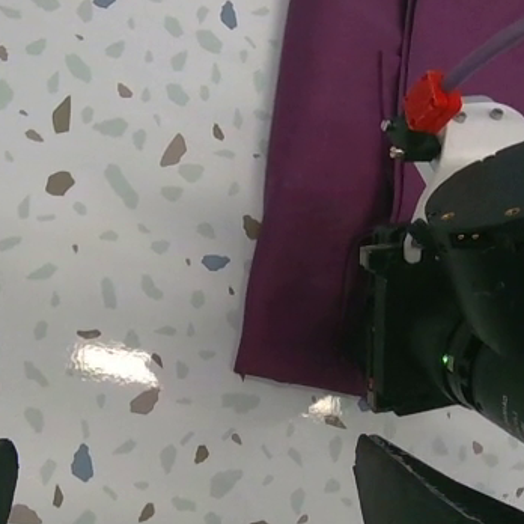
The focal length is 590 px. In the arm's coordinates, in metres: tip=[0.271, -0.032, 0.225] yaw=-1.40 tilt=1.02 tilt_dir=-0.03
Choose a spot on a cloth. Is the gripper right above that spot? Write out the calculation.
Cloth: at (362, 41)
Going straight down, the gripper lands at: (87, 439)
Offset right in the picture ≈ 0.178 m
Offset up in the picture ≈ 0.279 m
Picture right, in the arm's axes = (cos(yaw), sin(yaw)) = (cos(-1.40), sin(-1.40)) = (0.170, -0.985)
Picture up, in the arm's axes = (-sin(yaw), cos(yaw)) = (0.985, 0.170)
Move = offset right × picture right + offset up × picture up = 0.178 × (0.170, -0.985) + 0.279 × (0.985, 0.170) = (0.305, -0.128) m
Target = tip + move = (0.271, -0.032) + (0.305, -0.128) = (0.576, -0.160) m
Distance to move = √(0.305² + (-0.128)²) = 0.331 m
Lined up (within 0.02 m)? 0.331 ≥ 0.02, so no
